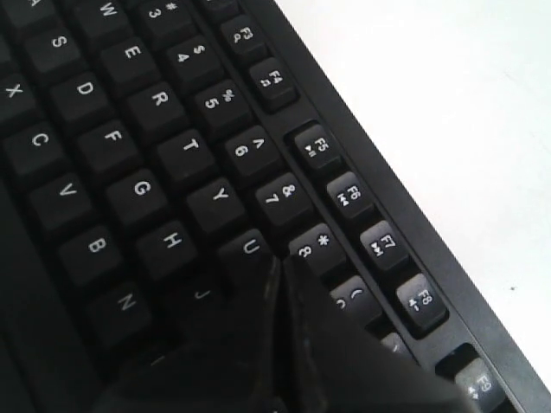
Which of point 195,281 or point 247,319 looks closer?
point 247,319

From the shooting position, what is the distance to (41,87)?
13.5 centimetres

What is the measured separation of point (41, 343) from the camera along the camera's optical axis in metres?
0.116

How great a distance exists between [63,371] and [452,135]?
157mm

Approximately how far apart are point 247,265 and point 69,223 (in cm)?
5.3

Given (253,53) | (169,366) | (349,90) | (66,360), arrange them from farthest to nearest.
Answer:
(349,90) > (253,53) > (66,360) > (169,366)

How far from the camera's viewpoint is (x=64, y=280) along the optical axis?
0.400ft

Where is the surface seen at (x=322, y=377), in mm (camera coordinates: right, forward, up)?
(6, 59, -23)

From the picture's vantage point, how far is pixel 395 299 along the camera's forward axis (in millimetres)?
129

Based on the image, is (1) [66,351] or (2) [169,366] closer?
(2) [169,366]

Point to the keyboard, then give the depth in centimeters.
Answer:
[154,111], 13.5 centimeters

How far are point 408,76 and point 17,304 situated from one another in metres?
0.160

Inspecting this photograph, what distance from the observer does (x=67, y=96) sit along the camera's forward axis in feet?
0.437

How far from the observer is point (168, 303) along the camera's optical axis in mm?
122

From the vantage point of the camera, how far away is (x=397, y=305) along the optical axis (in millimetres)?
130

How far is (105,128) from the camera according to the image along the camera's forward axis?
0.132 meters

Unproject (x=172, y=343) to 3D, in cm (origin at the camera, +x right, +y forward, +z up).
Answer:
(-2.9, 12.2, -3.8)

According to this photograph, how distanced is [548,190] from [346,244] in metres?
0.097
